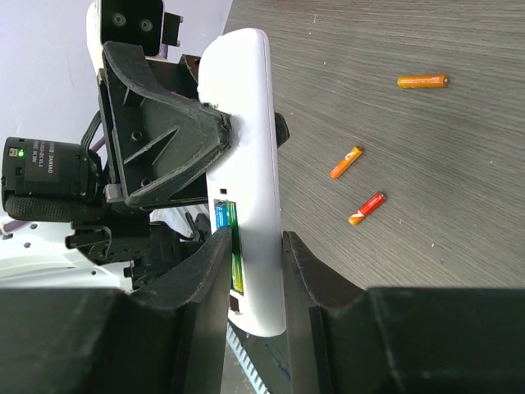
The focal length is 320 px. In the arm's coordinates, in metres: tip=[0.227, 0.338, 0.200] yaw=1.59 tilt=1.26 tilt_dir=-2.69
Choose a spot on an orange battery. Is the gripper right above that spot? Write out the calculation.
Orange battery: at (356, 152)
Spot straight below the gripper: (257, 235)
Gap right in the image ~ -0.067 m (as if seen from straight overhead; perspective puts the point's pixel right of the landing spot)
Gap up in the image ~ 0.091 m
Image right, in the arm's axes = (cos(yaw), sin(yaw)) = (cos(1.59), sin(1.59)) = (-0.019, 1.000)
Image up, in the arm's axes = (-sin(yaw), cos(yaw)) = (-1.000, -0.019)
Move = gap right * image right + gap up * image up = -0.067 * (-0.019, 1.000) + 0.091 * (-1.000, -0.019) = (-0.090, -0.069) m
Goal = tip + move = (0.227, 0.338) + (-0.090, -0.069) = (0.137, 0.269) m
Length of the move = sqrt((-0.090)**2 + (-0.069)**2) = 0.113 m
Lined up (within 0.02 m)? 0.113 >= 0.02, so no
